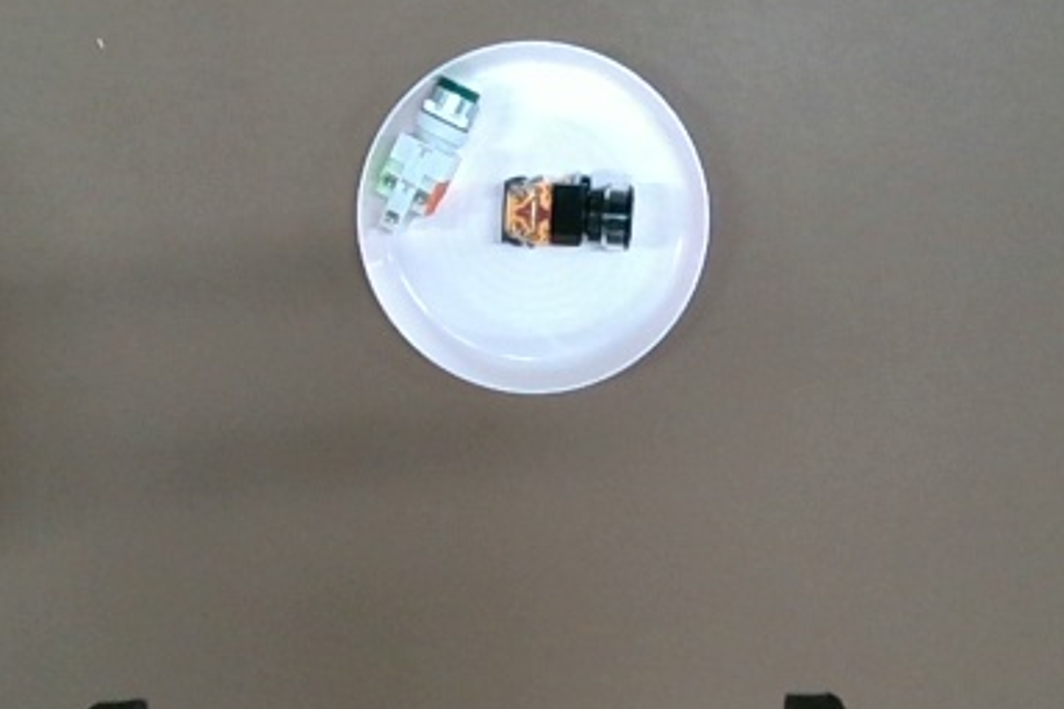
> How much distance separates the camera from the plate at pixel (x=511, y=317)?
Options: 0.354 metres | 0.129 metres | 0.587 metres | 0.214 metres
0.587 metres
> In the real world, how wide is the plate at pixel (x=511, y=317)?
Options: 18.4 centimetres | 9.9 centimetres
18.4 centimetres
